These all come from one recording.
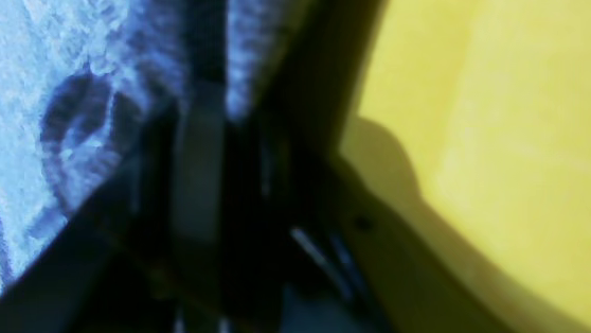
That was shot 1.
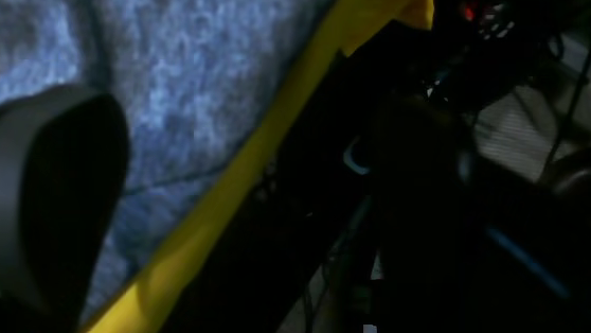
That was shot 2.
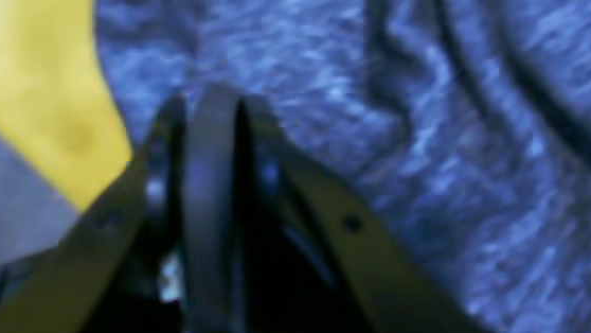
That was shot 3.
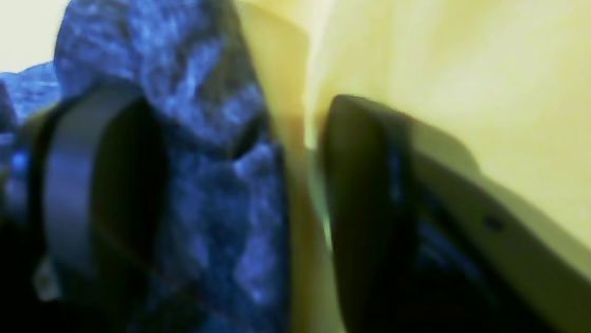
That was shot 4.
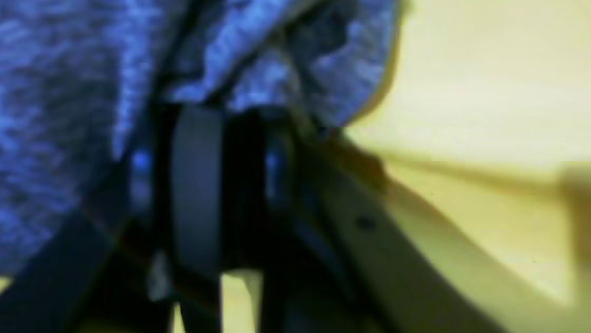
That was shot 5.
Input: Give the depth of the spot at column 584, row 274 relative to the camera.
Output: 4.0 in
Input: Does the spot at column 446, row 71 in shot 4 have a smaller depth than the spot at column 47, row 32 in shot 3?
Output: yes
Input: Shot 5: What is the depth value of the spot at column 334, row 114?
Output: 4.3 in
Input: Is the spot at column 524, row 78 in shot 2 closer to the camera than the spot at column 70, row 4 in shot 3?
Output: no
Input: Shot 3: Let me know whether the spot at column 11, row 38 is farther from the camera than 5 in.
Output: yes
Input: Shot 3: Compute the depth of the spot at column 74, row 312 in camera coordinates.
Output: 2.7 in
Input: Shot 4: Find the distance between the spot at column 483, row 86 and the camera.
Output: 4.0 in
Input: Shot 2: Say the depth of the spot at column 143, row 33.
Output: 5.2 in
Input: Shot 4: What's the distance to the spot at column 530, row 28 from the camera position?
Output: 3.8 in
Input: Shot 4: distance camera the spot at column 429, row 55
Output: 4.2 in
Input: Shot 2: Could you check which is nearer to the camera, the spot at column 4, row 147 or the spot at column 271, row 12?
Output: the spot at column 4, row 147
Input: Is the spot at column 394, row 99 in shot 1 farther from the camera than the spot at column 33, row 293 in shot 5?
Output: yes
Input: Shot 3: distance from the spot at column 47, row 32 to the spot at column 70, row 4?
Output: 0.6 in
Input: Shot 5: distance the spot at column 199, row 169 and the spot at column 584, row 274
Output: 2.7 in
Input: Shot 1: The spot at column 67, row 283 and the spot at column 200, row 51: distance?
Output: 2.0 in
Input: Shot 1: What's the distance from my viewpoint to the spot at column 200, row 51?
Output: 4.1 in
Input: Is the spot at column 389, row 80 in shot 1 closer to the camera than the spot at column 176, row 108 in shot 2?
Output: yes
